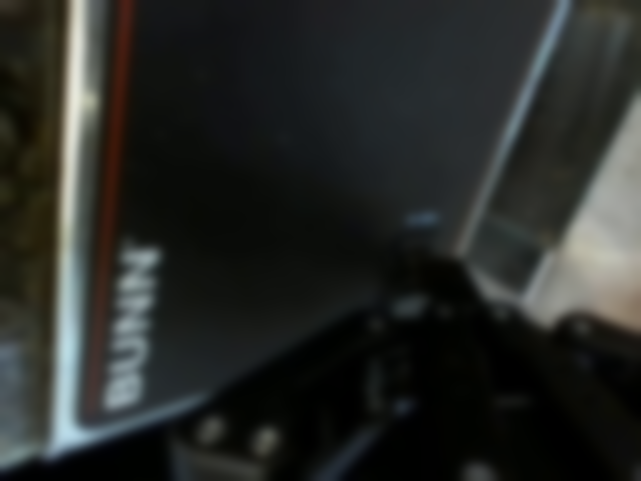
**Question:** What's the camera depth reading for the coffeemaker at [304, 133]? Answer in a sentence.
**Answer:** Relative to the camera, the coffeemaker at [304, 133] sits at a depth of 12.2 cm.

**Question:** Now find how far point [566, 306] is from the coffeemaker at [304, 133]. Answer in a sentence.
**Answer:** A string stretched from the coffeemaker at [304, 133] to point [566, 306] would measure 23.8 cm.

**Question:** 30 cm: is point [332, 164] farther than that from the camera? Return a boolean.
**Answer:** false

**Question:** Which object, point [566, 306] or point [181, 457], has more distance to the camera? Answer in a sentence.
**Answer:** Of point [566, 306] and point [181, 457], the camera is farther from point [566, 306].

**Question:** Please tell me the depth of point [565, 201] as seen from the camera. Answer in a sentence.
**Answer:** The camera sees point [565, 201] at a depth of 28.3 cm.

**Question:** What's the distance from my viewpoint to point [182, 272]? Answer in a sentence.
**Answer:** From the viewpoint of this photo, point [182, 272] is 12.1 cm away.

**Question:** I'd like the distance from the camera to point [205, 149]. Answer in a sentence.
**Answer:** Measured from the camera, point [205, 149] is 10.8 cm away.

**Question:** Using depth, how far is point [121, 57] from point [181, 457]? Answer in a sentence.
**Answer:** As the crow flies, point [121, 57] to point [181, 457] is 6.9 cm.

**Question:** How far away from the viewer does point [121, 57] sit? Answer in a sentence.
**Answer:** The range from the camera to point [121, 57] is 8.9 cm.

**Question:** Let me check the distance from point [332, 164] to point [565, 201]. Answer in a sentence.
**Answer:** The straight-line distance between point [332, 164] and point [565, 201] is 20.7 cm.

